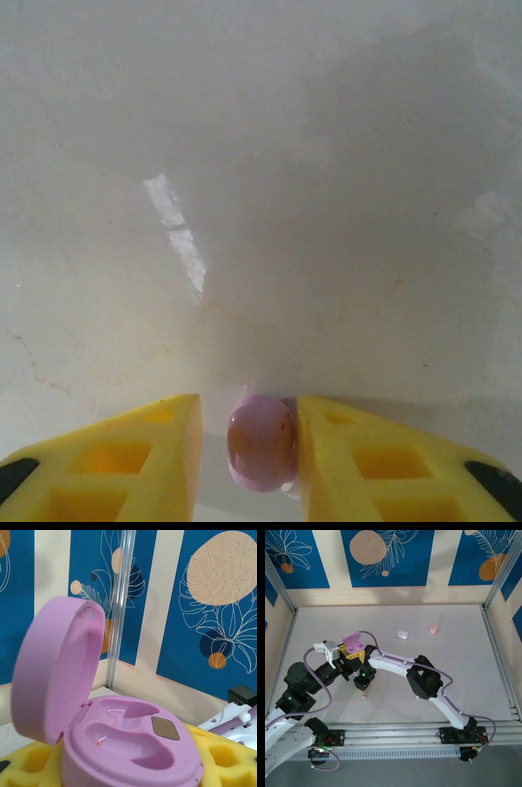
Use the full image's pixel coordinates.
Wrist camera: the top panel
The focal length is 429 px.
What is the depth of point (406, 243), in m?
0.081
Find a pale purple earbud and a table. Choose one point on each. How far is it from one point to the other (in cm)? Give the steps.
Pale purple earbud: at (261, 444), depth ≈ 9.0 cm
Table: at (332, 163), depth ≈ 8.0 cm
Difference in the image plane ≈ 5.8 cm
Depth difference = 9.0 - 8.0 = 1.0 cm
Distance = √(difference in the image plane² + depth difference²) = √(5.8² + 1.0²) = 5.9 cm
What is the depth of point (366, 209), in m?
0.081
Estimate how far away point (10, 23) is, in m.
0.088
